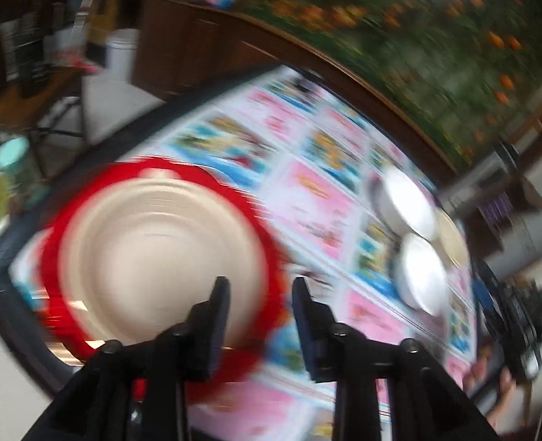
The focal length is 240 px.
Q1. What is the depth value of the spot at pixel (292,45)? A rough figure will do.
A1. 102 centimetres

Q2. Estimate depth: the spot at pixel (131,222). A rough figure will do.
A2. 17 centimetres

Q3. Camera-to-spot at pixel (443,225) range? A rough figure will do.
A3. 46 centimetres

Q4. Which one's further back, the spot at pixel (399,35) or the spot at pixel (302,389)?
A4. the spot at pixel (399,35)

